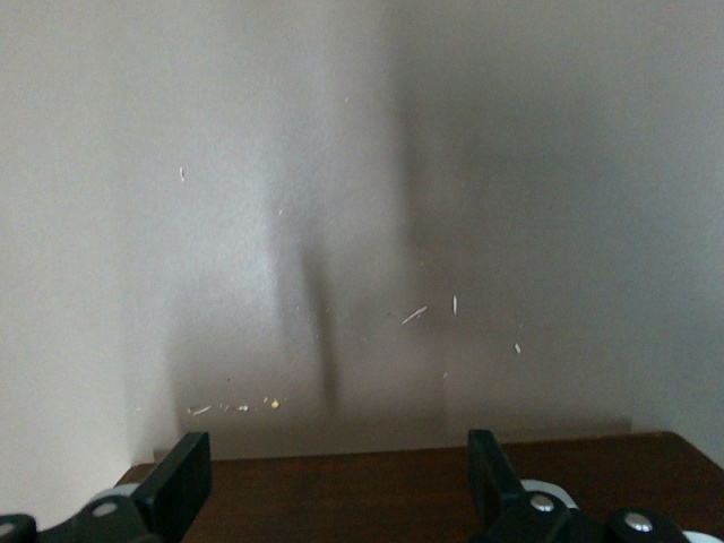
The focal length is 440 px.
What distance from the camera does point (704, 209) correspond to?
0.245 meters

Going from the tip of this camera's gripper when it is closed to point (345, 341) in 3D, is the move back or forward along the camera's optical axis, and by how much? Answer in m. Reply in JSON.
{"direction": "forward", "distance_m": 0.093}

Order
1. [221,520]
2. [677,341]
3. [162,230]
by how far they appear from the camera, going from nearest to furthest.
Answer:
1. [221,520]
2. [162,230]
3. [677,341]

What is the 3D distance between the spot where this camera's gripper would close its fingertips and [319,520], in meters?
0.070

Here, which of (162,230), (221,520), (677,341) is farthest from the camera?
(677,341)

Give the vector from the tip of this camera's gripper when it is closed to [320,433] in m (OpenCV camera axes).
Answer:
(-0.017, 0.034, 0.104)

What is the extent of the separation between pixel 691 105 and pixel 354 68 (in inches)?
7.14

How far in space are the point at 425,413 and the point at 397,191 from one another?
13.4 cm

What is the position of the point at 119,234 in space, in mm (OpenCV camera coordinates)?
(-136, -23, 241)

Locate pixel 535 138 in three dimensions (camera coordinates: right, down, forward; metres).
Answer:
(0.092, -0.074, 0.235)

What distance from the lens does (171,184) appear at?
236mm

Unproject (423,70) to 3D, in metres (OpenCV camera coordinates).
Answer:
(0.030, -0.107, 0.227)

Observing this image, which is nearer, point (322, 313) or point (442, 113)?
point (442, 113)

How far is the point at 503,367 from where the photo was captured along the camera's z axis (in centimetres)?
26.2

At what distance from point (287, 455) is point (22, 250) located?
192 mm

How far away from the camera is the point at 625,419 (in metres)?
0.271

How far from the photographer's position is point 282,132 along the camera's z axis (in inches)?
9.12

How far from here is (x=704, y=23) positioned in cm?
22.5

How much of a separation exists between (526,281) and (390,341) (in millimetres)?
86

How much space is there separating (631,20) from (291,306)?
0.770 ft

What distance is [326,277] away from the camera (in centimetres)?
24.9

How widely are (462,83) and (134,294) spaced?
0.704 ft

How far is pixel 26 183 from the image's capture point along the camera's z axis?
0.767ft

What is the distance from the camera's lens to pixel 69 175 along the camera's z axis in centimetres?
23.4

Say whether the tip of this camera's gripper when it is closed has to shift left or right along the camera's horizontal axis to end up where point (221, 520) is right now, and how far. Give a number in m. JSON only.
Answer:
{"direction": "left", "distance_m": 0.059}

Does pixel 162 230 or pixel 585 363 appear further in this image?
pixel 585 363
